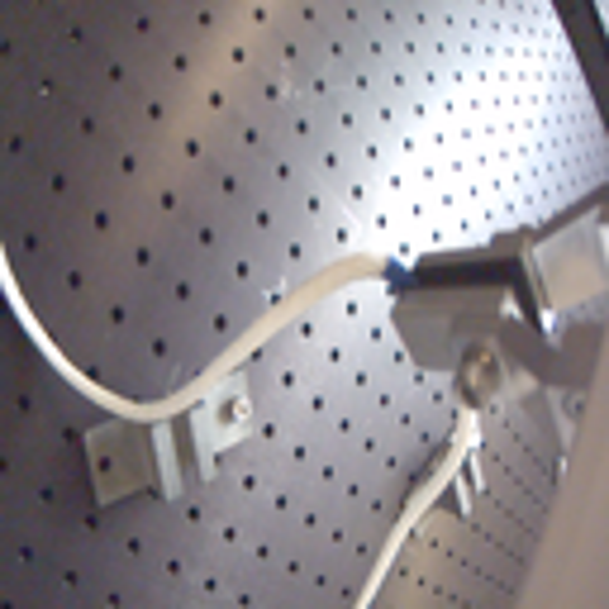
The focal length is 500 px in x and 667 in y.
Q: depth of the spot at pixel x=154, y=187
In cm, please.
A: 23.8 cm.
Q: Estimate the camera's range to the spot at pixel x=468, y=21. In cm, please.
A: That's 38.1 cm.
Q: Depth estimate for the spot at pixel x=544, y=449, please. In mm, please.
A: Depth: 479 mm.
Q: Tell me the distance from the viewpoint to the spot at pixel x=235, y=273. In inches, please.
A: 10.5 in.
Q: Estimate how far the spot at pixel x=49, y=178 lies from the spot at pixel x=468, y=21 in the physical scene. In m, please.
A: approx 0.337 m
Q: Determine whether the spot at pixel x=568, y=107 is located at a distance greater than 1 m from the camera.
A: No
